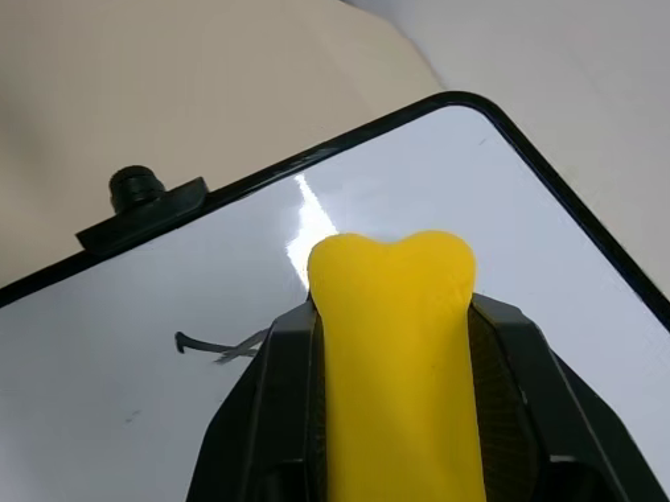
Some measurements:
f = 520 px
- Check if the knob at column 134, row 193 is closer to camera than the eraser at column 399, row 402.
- no
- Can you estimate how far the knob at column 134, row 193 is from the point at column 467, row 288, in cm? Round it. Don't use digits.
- seven centimetres
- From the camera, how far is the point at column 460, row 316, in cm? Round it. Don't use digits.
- nine centimetres
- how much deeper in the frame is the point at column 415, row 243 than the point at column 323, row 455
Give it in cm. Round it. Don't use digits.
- three centimetres
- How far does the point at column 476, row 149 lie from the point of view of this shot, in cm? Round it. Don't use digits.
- thirteen centimetres
